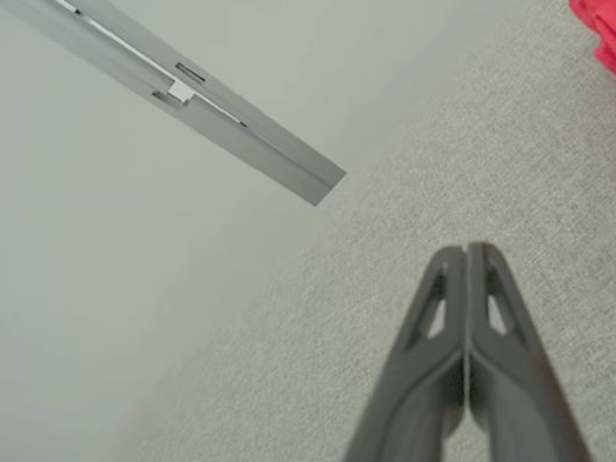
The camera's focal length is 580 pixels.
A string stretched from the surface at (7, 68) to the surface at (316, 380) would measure 63.1 cm.
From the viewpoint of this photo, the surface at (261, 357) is 38.7 cm away.
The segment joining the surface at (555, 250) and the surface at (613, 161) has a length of 4.3 cm.
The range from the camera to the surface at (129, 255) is 91.8 cm.
